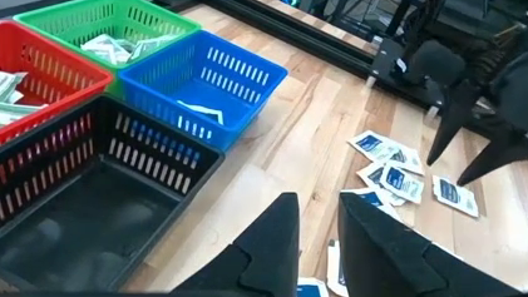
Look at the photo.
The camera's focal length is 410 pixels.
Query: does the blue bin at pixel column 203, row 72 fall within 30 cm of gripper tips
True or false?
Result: False
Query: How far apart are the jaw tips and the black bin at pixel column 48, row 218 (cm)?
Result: Looks like 23.6 cm.
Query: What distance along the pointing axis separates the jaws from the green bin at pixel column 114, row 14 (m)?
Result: I'd say 0.395 m.
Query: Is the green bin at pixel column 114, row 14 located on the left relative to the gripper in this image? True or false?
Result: True
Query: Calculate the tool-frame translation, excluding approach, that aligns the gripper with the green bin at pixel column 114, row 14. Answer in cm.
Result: The gripper should go 20.8 cm to the left and 3.5 cm up.
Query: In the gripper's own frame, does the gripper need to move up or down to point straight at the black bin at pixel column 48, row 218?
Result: You'd move down.
